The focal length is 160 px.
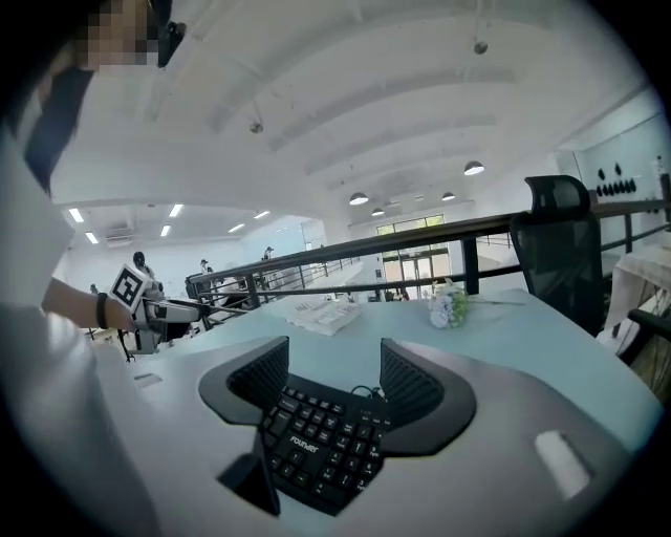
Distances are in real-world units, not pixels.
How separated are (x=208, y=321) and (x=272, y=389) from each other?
2.400 m

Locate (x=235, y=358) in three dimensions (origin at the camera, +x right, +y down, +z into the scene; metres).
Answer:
(-0.054, 0.051, 0.068)

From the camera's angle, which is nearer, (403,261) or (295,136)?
(295,136)

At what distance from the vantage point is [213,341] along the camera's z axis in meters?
0.463

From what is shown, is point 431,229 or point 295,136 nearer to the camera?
point 431,229

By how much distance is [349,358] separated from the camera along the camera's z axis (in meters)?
0.323

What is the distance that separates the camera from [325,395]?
0.597 feet

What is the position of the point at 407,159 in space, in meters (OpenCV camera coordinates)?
(2.013, -2.883, 3.792)

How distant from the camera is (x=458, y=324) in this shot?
1.070 feet

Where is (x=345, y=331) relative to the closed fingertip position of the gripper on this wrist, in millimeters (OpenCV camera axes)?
(34, 152, 332)

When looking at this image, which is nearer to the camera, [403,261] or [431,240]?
[431,240]

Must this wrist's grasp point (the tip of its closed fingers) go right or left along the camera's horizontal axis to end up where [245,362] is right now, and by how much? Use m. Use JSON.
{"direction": "left", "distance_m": 0.039}

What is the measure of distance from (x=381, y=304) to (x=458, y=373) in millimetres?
558

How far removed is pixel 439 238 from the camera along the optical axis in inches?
22.38

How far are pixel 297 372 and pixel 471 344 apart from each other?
378 millimetres

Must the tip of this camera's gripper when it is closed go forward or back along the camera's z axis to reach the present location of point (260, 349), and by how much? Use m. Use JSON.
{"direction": "back", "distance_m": 0.025}

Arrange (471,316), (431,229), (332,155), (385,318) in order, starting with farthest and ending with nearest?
(332,155) > (431,229) > (385,318) > (471,316)

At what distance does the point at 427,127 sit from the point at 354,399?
4.608 meters

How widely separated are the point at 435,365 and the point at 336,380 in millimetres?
273

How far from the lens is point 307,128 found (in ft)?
8.201

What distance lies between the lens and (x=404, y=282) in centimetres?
68.6

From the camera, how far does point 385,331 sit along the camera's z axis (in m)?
0.397

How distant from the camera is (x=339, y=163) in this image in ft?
12.453

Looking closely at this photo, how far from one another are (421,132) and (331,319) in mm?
4460

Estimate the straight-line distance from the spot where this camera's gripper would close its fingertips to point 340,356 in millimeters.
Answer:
286

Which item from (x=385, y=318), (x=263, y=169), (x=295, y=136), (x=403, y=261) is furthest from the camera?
(x=403, y=261)

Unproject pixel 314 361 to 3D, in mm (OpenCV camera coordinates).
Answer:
(-52, 234, 333)
